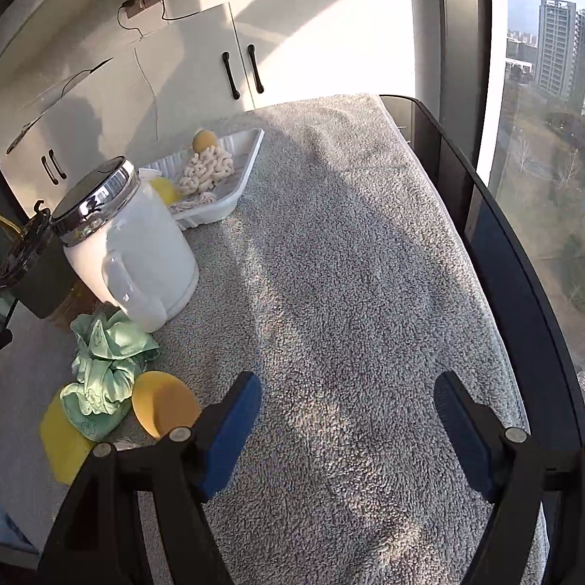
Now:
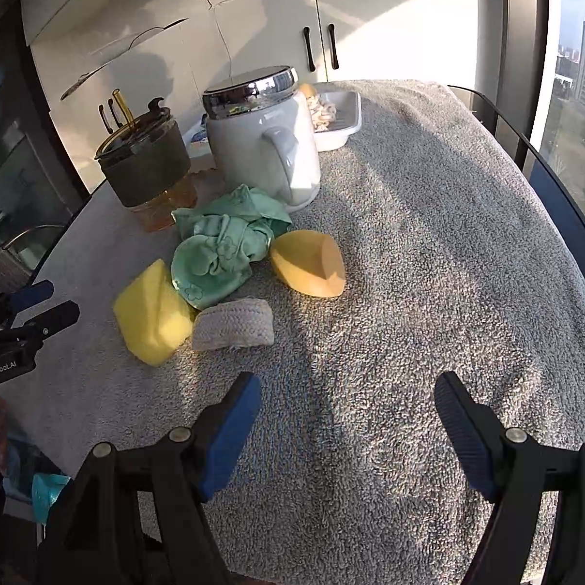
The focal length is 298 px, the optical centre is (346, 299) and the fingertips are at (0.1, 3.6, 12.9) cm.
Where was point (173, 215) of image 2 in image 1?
[74, 328]
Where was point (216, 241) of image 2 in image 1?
[83, 392]
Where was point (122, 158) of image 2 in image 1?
[18, 278]
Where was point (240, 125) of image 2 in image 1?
[84, 254]
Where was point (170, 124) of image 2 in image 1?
[50, 232]
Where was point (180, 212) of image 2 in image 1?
[78, 325]
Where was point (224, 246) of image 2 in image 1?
[90, 397]
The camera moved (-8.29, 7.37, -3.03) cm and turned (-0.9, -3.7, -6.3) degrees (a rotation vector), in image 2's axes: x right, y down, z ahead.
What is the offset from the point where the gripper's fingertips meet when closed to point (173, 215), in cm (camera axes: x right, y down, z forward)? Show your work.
In image 1: (74, 328)
Lens distortion: too large to triangulate
Depth by eye ≈ 23.0 cm
Right of the camera ≈ -15.6 cm
Down from the camera ≈ -7.6 cm
Offset = (right, down, depth) − fingertips = (-15.6, -7.6, 23.0) − (0.1, 3.6, 12.9) = (-15.7, -11.2, 10.1) cm
Between the fingers? no
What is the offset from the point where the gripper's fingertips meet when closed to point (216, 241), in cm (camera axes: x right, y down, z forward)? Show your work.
In image 1: (83, 392)
Lens distortion: too large to triangulate
Depth by eye ≈ 17.0 cm
Right of the camera ≈ -8.1 cm
Down from the camera ≈ -3.6 cm
Offset = (right, down, depth) − fingertips = (-8.1, -3.6, 17.0) − (0.1, 3.6, 12.9) = (-8.2, -7.2, 4.1) cm
Between the fingers? no
